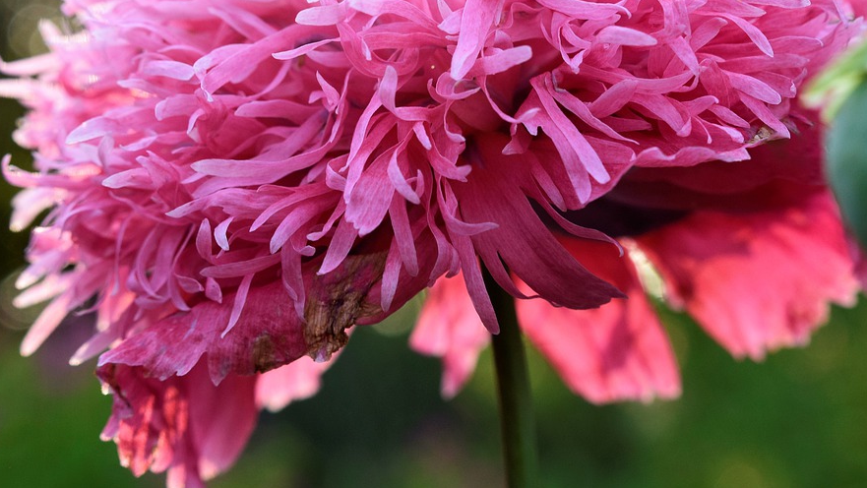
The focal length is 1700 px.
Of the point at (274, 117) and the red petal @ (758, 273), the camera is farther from the red petal @ (758, 273).
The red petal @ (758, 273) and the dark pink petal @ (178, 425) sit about 8 cm from each other.
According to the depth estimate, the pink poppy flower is 19 cm from the camera.
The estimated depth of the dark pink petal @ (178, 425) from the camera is 21 cm.
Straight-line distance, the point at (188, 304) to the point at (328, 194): 2 cm.
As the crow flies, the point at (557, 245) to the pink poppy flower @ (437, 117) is 2 cm.
